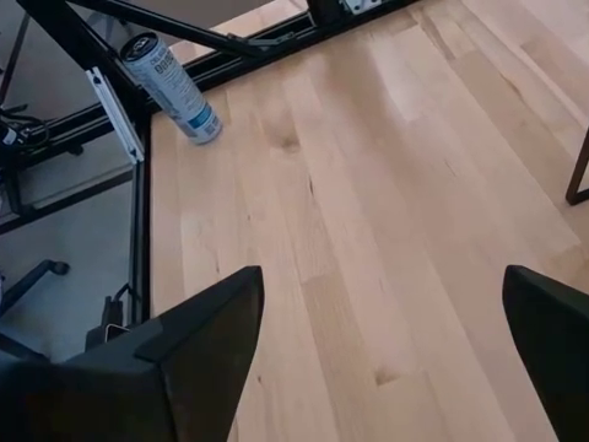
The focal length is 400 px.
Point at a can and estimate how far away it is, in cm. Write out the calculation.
Location: (149, 60)
Edges: (156, 102), (187, 75)
Size in pixels = sqrt((187 - 156)^2 + (102 - 75)^2) = 41 px
Physical size: about 5.5 cm
Depth = focal length * physical size / size in pixels = 400 * 5.5 / 41 = 53.7 cm
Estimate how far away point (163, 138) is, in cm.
65.0
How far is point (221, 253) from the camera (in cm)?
49.5
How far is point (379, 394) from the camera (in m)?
0.36
